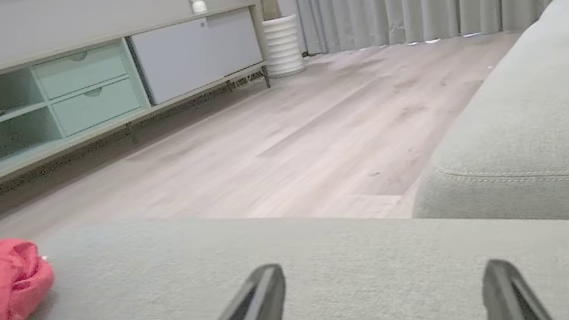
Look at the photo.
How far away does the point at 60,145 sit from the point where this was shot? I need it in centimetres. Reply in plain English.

The camera is separated from the point at 60,145 by 216.2 centimetres.

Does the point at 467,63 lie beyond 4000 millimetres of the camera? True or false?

false

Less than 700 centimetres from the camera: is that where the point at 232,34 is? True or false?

true

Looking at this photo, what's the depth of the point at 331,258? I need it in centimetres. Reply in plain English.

The distance from the camera to the point at 331,258 is 34.4 centimetres.

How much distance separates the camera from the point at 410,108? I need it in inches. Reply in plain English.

The z-distance from the camera to the point at 410,108 is 83.0 inches.

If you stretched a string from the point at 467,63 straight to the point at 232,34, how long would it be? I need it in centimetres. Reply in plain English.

Measured in 3D, the distance from the point at 467,63 to the point at 232,34 is 133.5 centimetres.

